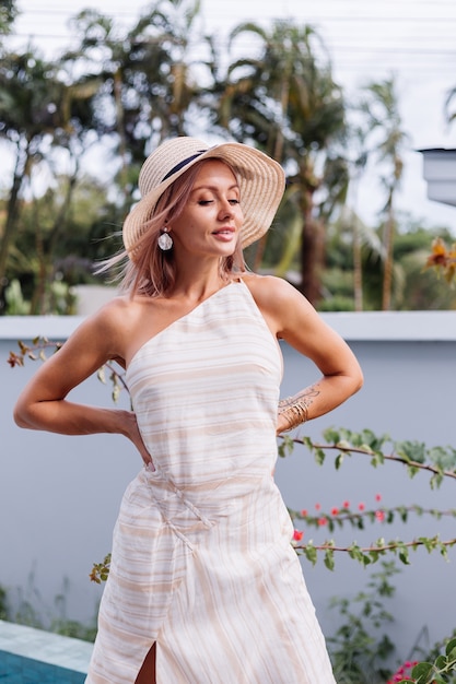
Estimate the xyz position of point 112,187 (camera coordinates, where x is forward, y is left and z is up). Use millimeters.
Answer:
(23406, 2558, 3414)

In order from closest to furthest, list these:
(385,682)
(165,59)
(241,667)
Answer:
(241,667) → (385,682) → (165,59)

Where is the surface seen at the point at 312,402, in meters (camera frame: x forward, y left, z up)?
(2.19, -0.17, -0.13)

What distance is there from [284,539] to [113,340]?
499mm

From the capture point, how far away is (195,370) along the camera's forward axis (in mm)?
1939

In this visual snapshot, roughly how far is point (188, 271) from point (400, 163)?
23.2 meters

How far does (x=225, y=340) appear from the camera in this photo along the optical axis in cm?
197

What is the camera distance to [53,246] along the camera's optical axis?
23.8 metres

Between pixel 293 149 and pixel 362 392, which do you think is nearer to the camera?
pixel 362 392

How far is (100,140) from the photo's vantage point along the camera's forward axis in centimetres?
2317

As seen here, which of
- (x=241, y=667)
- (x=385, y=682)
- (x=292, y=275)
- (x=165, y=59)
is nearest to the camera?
(x=241, y=667)

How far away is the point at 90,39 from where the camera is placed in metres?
21.6

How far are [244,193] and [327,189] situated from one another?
21.7m

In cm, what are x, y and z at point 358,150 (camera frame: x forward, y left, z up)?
(2361, -290, 427)

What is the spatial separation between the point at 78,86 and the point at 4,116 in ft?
5.37

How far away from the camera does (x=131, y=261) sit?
2.15 metres

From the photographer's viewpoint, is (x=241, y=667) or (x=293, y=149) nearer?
(x=241, y=667)

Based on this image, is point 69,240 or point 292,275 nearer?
point 69,240

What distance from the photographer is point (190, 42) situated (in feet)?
69.9

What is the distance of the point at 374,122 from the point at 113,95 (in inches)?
235

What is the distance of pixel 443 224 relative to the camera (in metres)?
38.1

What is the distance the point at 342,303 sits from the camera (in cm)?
2178

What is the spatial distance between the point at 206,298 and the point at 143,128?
21225mm
